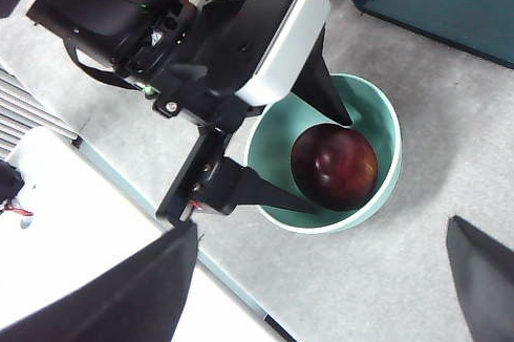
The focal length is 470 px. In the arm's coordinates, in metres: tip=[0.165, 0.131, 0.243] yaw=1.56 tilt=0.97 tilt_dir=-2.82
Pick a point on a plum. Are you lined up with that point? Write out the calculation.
Plum: pixel (335, 169)
Where the gripper would land if lowered straight down: (470, 327)
Offset right in the picture ~ -0.062 m
Offset up in the picture ~ 0.091 m
Picture right, in the arm's axes = (cos(yaw), sin(yaw)) = (cos(1.56), sin(1.56)) = (0.011, 1.000)
Picture up, in the arm's axes = (-sin(yaw), cos(yaw)) = (-1.000, 0.011)
Move = offset right * picture right + offset up * picture up = -0.062 * (0.011, 1.000) + 0.091 * (-1.000, 0.011) = (-0.092, -0.061) m
Goal = tip + move = (0.165, 0.131) + (-0.092, -0.061) = (0.073, 0.070) m
Distance to move = sqrt((-0.092)**2 + (-0.061)**2) = 0.110 m
Lined up (within 0.02 m)? 0.110 >= 0.02, so no
